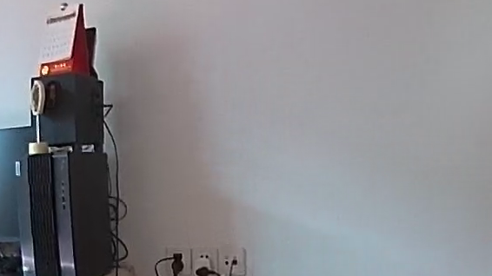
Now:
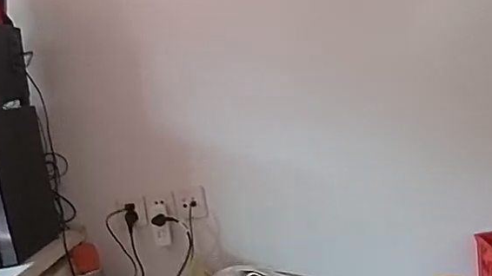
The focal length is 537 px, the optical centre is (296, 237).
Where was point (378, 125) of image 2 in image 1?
[404, 214]
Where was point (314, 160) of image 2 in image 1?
[345, 237]
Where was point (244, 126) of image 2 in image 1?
[288, 200]
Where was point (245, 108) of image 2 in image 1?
[291, 185]
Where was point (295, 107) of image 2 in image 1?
[335, 189]
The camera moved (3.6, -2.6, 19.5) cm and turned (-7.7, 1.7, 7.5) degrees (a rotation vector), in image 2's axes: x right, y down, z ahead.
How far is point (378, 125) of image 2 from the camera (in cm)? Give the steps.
Same point in image 1: (404, 214)
Lens distortion: small
With the camera's turn undone = (404, 214) rotated by (7.7, -1.7, -7.5) degrees = (380, 128)
Parallax in y = 128 − 125 = 3 px, too small to triangulate
Estimated depth ≈ 139.2 cm
